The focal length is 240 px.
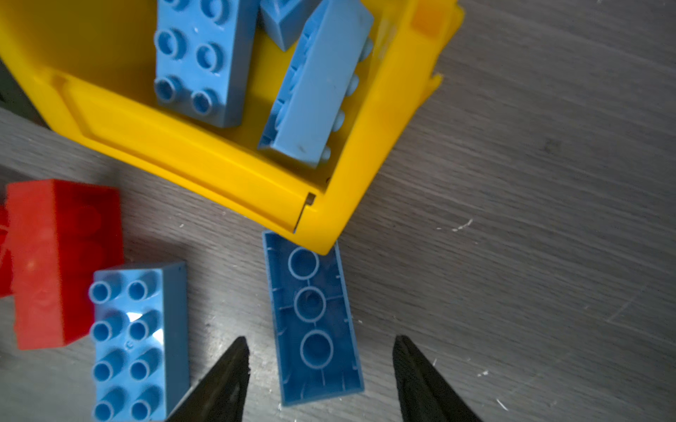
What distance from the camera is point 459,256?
0.124m

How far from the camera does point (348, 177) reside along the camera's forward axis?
0.066 meters

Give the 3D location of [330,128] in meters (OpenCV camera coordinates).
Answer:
(0.003, -0.031, 0.093)

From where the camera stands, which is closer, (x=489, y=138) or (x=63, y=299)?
(x=63, y=299)

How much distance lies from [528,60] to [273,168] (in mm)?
147

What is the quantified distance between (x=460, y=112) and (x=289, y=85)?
0.090 meters

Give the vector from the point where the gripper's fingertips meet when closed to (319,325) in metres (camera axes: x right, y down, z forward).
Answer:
(-0.001, -0.007, 0.004)

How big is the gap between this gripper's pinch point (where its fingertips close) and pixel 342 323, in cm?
1.2

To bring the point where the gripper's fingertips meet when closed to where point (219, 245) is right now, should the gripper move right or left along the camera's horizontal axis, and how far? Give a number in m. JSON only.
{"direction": "left", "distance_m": 0.053}

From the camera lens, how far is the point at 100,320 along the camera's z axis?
10.4 centimetres

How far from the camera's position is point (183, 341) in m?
0.121

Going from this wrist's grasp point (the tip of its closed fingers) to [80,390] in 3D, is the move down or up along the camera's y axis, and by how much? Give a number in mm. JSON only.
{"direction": "down", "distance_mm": 39}

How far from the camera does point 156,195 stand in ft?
0.410

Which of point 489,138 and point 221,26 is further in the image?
point 489,138

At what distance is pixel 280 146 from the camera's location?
8.8cm

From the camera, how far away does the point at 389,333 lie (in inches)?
4.88

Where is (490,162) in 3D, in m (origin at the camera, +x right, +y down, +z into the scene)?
(0.088, -0.025, 0.125)

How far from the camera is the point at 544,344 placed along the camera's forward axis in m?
0.123

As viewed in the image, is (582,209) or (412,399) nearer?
(412,399)

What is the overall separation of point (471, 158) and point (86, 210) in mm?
190

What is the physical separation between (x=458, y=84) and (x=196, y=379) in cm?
20.2

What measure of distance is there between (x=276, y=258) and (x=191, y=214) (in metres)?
0.056

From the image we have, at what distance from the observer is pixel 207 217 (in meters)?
0.125

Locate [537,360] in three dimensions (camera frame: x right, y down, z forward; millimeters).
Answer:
(111, 72, 122)
